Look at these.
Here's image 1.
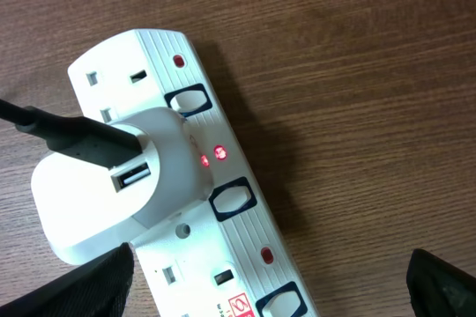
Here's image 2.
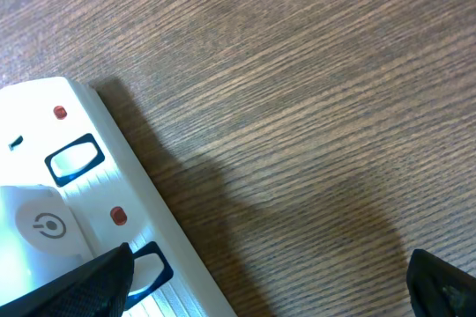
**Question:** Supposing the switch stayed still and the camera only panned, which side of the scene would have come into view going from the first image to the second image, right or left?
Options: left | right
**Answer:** right

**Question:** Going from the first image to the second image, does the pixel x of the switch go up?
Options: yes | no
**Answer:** no

